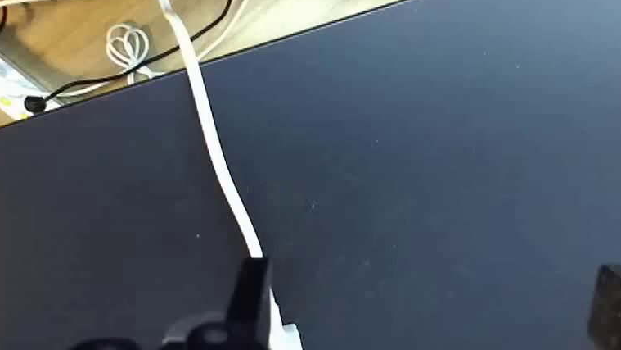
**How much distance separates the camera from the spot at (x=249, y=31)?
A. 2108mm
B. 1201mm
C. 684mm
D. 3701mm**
B. 1201mm

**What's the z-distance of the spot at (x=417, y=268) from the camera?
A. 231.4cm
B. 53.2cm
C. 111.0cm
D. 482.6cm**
B. 53.2cm

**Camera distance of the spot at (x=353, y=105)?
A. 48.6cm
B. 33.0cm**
A. 48.6cm

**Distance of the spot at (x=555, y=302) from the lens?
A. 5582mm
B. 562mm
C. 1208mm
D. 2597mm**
B. 562mm

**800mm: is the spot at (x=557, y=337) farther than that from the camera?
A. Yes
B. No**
B. No

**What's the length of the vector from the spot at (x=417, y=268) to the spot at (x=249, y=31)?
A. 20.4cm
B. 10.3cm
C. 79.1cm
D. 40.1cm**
C. 79.1cm

